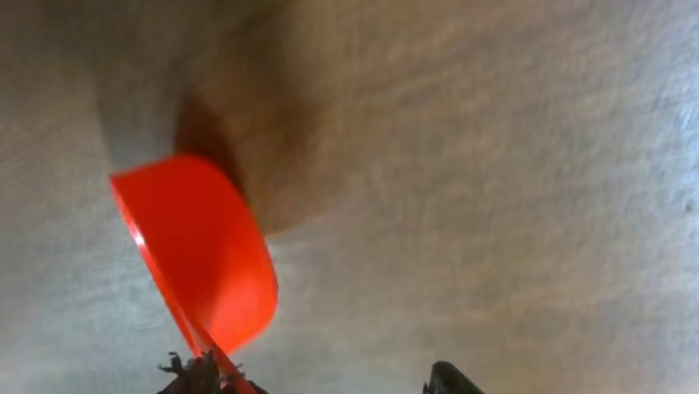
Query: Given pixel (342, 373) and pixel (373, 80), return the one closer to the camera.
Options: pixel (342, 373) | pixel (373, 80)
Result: pixel (373, 80)
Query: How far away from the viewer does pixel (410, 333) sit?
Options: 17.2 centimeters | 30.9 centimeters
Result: 17.2 centimeters
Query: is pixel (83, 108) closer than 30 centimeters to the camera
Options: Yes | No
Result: Yes
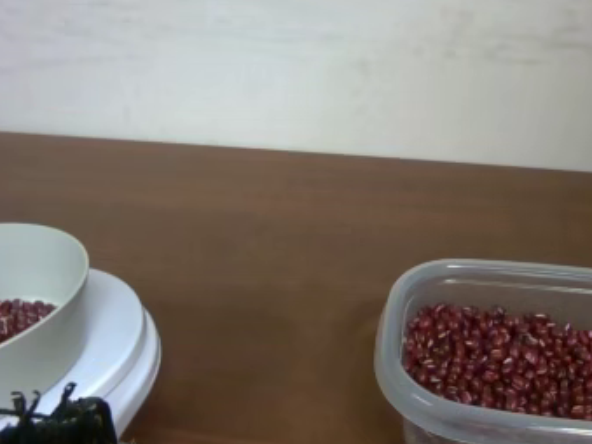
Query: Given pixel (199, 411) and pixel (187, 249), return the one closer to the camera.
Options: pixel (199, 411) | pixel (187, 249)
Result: pixel (199, 411)
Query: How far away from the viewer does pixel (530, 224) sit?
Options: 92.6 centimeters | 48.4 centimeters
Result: 48.4 centimeters
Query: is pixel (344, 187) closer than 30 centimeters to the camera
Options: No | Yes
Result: No
